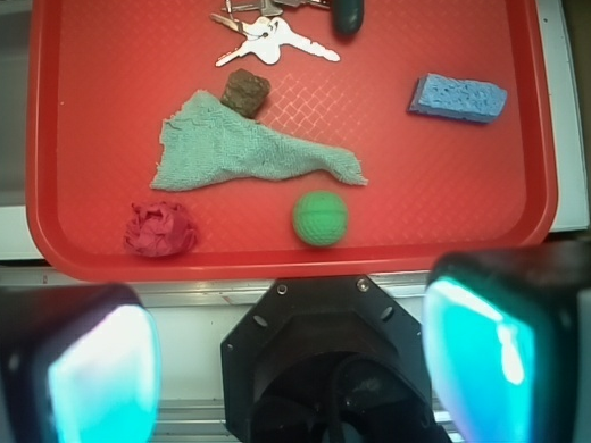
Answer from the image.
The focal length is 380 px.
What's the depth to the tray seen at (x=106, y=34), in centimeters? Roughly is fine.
33cm
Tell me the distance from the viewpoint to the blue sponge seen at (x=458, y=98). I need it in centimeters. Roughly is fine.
32cm
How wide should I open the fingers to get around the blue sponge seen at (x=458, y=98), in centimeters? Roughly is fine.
4cm
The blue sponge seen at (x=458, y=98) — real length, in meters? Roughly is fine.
0.08m
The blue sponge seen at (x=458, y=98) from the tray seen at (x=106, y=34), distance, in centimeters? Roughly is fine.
32cm
